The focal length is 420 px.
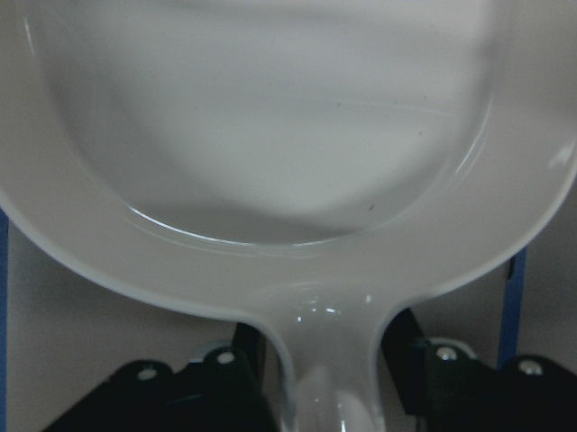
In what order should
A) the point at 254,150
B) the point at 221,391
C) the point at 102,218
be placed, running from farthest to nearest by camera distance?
1. the point at 254,150
2. the point at 102,218
3. the point at 221,391

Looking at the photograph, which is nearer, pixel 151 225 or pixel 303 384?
pixel 303 384

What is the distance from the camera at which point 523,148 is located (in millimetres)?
182

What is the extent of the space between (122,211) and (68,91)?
0.05m

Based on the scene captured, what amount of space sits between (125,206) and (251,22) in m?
0.10

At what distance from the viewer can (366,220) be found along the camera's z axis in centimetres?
19.3

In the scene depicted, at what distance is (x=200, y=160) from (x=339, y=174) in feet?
0.20

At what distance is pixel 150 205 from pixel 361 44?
0.387 feet

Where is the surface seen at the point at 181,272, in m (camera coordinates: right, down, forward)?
(-0.043, 0.022, 0.159)

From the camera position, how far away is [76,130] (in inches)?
6.72

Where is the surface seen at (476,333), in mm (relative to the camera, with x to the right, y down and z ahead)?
(91, 60, 213)

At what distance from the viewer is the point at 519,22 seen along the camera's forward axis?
0.633ft

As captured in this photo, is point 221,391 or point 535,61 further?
point 535,61

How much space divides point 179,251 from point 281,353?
7.0cm

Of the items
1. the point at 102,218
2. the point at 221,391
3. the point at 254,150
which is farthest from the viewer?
the point at 254,150

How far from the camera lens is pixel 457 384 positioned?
0.326ft

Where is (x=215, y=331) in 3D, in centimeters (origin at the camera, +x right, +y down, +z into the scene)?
(-3.6, 5.3, 18.9)

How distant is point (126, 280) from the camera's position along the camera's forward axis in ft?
0.48

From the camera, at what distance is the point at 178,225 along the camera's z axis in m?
0.18

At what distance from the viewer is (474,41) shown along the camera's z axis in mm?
198

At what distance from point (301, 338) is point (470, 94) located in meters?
0.14

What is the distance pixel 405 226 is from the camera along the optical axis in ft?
0.62

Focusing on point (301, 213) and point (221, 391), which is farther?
point (301, 213)
